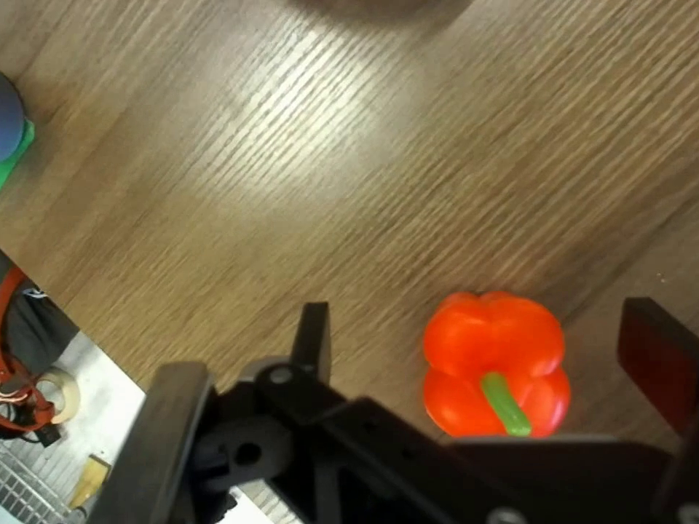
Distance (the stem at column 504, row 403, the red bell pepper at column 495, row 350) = 1.7 cm
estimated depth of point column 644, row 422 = 20.8 cm
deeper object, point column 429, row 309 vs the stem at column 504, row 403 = point column 429, row 309
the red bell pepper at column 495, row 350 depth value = 17.4 cm
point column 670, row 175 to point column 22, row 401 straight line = 113.0 cm
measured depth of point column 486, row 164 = 20.6 cm
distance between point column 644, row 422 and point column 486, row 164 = 12.2 cm
